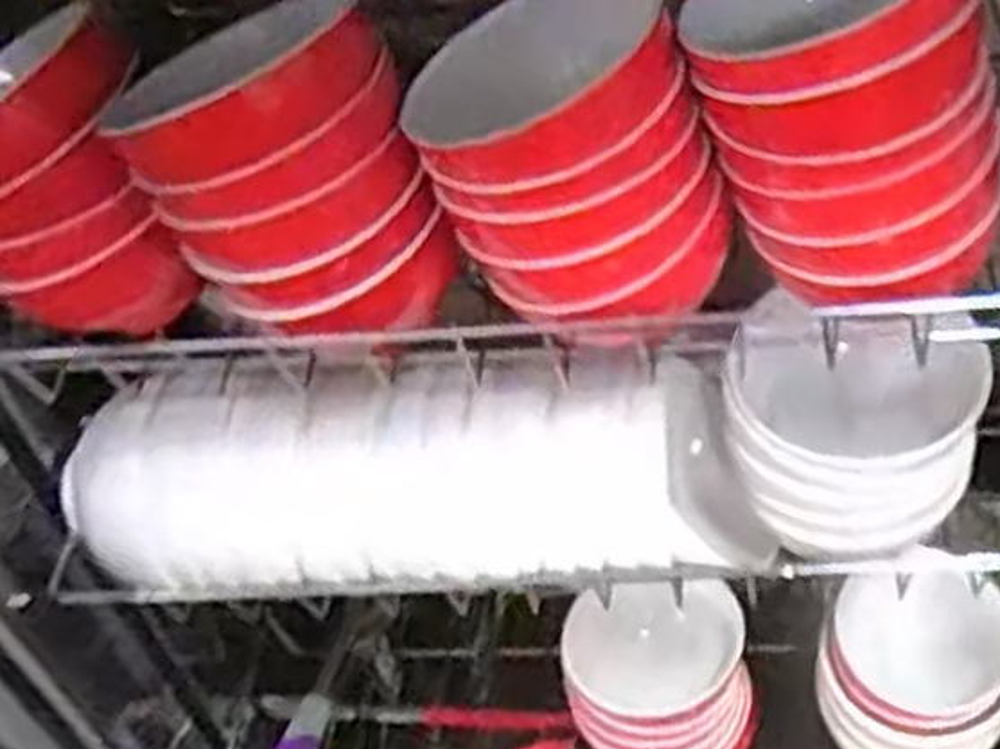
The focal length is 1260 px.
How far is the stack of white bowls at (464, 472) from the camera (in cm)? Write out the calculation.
Endpoints: (62, 481), (732, 468)
Physical size ≈ 33.3 cm
Apparent size = √((732 - 62)² + (481 - 468)²) = 670 px
Distance = focal length · physical size / apparent size = 1260 · 33.3 / 670 = 62.6 cm
